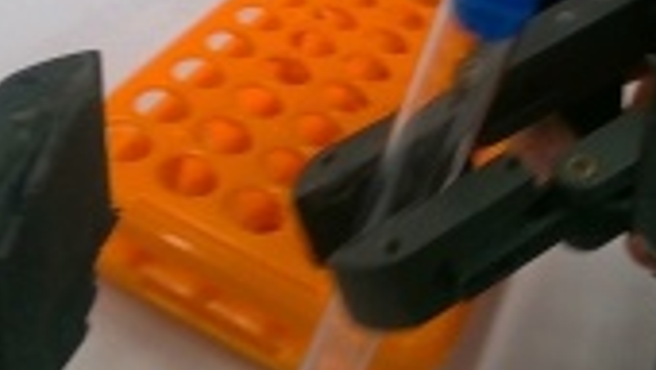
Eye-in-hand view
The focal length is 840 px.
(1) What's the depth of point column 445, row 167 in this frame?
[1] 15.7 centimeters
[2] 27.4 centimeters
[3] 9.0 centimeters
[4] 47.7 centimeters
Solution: 1
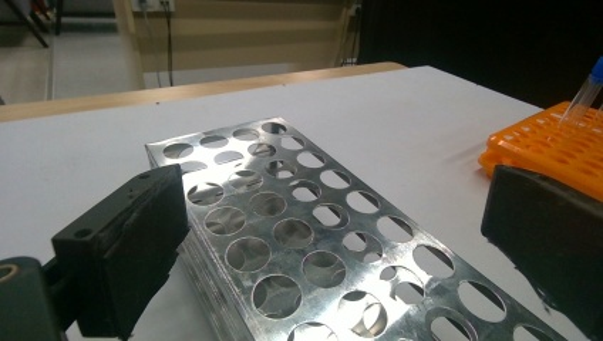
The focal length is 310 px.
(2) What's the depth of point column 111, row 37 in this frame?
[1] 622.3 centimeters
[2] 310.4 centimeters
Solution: 2
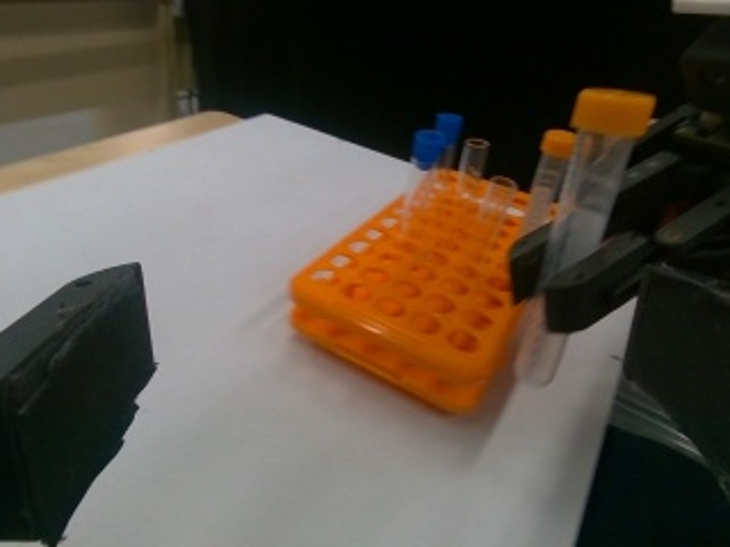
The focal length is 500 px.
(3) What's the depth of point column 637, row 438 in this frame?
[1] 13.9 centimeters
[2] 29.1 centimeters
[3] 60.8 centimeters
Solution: 2
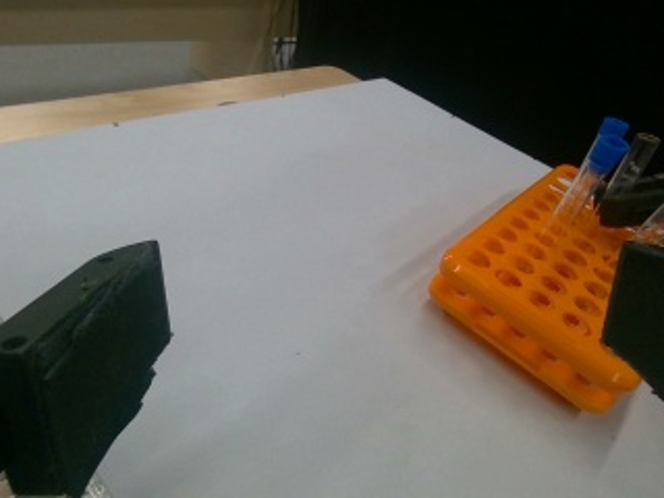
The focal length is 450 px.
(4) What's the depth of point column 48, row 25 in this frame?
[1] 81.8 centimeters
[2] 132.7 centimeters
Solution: 2
